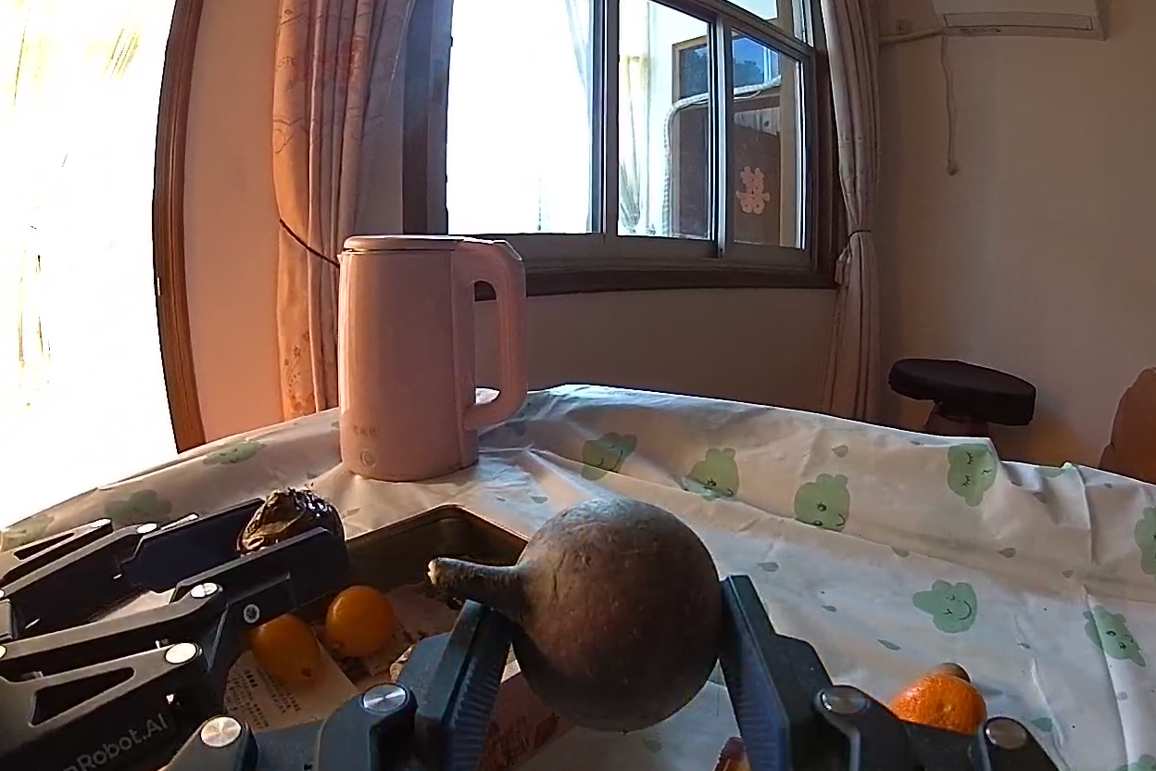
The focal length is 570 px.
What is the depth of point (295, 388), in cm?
98.3
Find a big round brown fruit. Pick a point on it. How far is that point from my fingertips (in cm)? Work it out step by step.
Where the fingertips would meet: pixel (613, 598), depth ≈ 12.9 cm
Big round brown fruit: pixel (615, 624), depth ≈ 9.5 cm
Forward = object depth - fingertip depth = 9.5 - 12.9 = -3.4 cm
Right of the fingertips ≈ 0.0 cm
Down from the fingertips ≈ -0.5 cm
Total distance = √(forward² + right² + down²) = √((-3.4)² + 0.0² + (-0.5)²) = 3.4 cm
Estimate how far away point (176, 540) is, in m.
0.138
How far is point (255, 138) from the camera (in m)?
0.832
